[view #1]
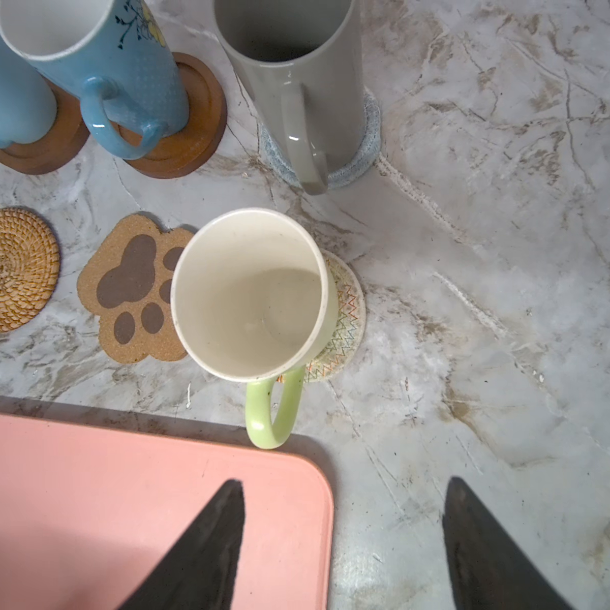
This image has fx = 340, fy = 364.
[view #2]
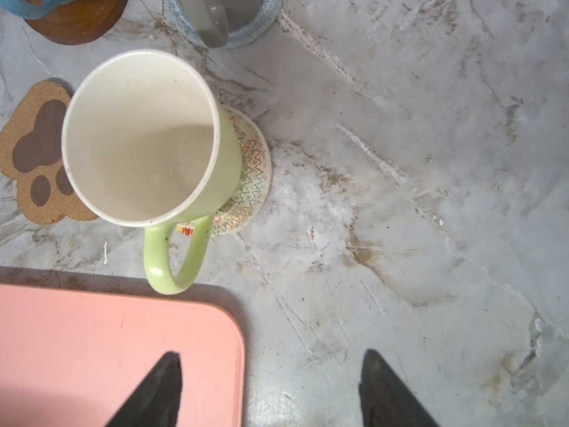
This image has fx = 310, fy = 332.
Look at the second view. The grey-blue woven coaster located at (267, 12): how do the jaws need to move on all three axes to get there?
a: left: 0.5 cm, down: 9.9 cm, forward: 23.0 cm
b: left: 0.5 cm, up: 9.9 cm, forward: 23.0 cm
b
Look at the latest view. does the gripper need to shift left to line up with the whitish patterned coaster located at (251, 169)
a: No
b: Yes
b
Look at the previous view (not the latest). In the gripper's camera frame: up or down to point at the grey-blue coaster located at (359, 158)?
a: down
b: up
b
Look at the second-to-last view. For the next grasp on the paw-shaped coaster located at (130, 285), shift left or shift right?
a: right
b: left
b
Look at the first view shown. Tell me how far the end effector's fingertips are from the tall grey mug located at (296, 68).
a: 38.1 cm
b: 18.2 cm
b
